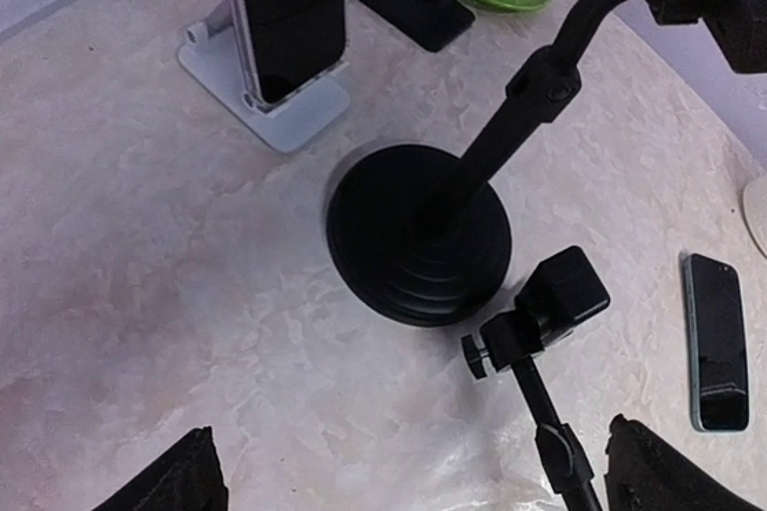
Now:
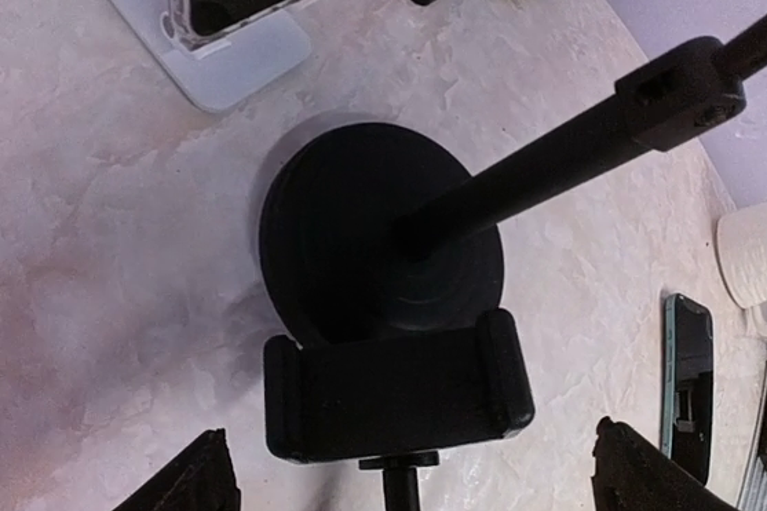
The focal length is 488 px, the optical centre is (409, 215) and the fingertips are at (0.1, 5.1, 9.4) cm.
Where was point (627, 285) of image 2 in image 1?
[641, 250]
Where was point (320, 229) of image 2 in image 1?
[366, 219]
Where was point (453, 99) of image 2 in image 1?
[466, 120]
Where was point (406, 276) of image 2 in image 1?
[432, 245]
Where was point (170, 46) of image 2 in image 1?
[251, 112]
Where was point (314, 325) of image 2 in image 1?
[370, 285]
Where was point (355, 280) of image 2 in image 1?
[394, 251]
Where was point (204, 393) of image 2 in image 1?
[294, 333]
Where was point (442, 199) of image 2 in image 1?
[442, 185]
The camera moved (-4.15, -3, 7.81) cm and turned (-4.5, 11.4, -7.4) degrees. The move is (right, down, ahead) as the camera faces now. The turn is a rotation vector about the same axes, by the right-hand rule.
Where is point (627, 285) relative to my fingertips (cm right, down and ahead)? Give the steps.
Match in image 1: (641, 250)
Lens distortion: large, but it has little effect on this depth
Corrected for the turn = (641, 250) rotated by (4.5, -11.4, 7.4) degrees = (527, 232)
Parallax in x = 527 - 627 = -100 px
Pixels from centre = 527 - 409 = 118 px
Depth = (focal length × move right - pixels from centre × move ahead) / parallax = (488 × (-4.15) - 118 × 7.81) / (-100) = (-2025.2 - 921.58) / (-100) = -2946.78 / (-100) = 29.5 cm
Right of the camera ≈ 14.3 cm
Down from the camera ≈ 4.6 cm
From the fingertips = (right, down, depth) - fingertips = (14.3, 4.6, 29.5) - (0.1, 5.1, 9.4) = (14.2, -0.5, 20.1) cm
Between the fingers? no
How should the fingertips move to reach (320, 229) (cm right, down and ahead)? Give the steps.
Match in image 1: (366, 219)
Lens distortion: small
Corrected for the turn = (366, 219) rotated by (4.5, -11.4, 7.4) degrees = (267, 168)
Parallax in y = 168 - 229 = -61 px
Pixels from centre = 168 - 215 = -47 px
Depth = (focal length × move down - pixels from centre × move ahead) / parallax = (488 × (-3) - (-47) × 7.81) / (-61) = (-1464 - (-367.07)) / (-61) = -1096.93 / (-61) = 18.0 cm
Right of the camera = (x - centre x) × depth / focal length = (320 - 409) × 18.0 / 488 = -3.3 cm
Down from the camera = (y - centre y) × depth / focal length = (229 - 215) × 18.0 / 488 = 0.5 cm
From the fingertips = (right, down, depth) - fingertips = (-3.3, 0.5, 18.0) - (0.1, 5.1, 9.4) = (-3.4, -4.6, 8.6) cm
Between the fingers? no
